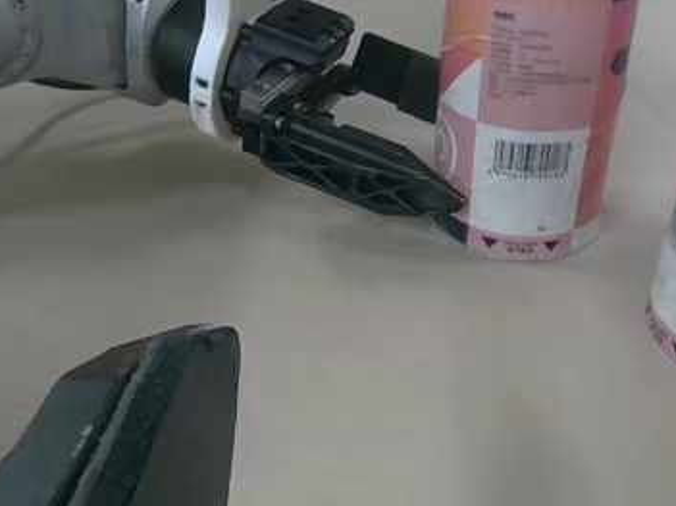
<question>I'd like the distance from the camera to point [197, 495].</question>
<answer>Maybe 8cm.</answer>
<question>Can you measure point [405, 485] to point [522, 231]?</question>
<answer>Approximately 11cm.</answer>
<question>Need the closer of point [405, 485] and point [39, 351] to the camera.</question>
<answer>Point [405, 485] is closer.</answer>
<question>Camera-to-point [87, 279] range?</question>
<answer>That's 27cm.</answer>
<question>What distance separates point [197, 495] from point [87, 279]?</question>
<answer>About 21cm.</answer>
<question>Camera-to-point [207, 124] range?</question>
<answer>Approximately 30cm.</answer>
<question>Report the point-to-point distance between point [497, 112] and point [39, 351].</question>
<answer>Straight line: 17cm.</answer>
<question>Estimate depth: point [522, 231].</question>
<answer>Roughly 27cm from the viewpoint.</answer>
